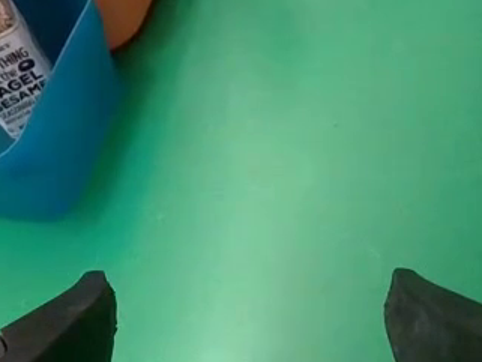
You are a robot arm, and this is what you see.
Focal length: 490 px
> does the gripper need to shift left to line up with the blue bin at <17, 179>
yes
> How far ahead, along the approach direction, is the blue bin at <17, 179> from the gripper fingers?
About 12.7 cm along the axis.
